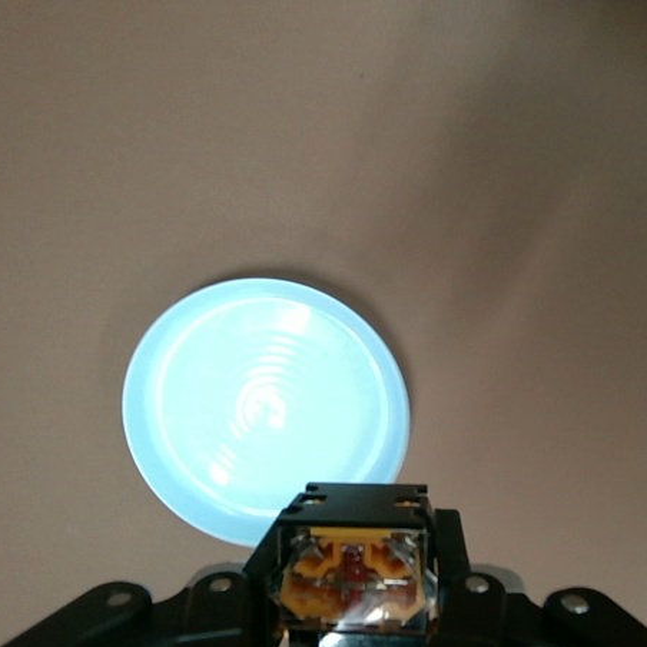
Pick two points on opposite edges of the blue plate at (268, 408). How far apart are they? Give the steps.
Actual size: about 18.5 cm
Edge pixels: (134, 461), (384, 344)
Apparent size = sqrt((384 - 134)^2 + (461 - 344)^2) = 276 px
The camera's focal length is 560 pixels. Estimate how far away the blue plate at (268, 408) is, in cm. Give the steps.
Depth = focal length * actual size / apparent size = 560 * 18.5 / 276 = 37.5 cm
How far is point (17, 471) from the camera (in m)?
0.381
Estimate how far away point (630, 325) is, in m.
0.369
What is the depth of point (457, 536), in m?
0.142
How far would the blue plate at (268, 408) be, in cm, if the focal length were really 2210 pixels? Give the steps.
Depth = focal length * actual size / apparent size = 2210 * 18.5 / 276 = 148.1 cm
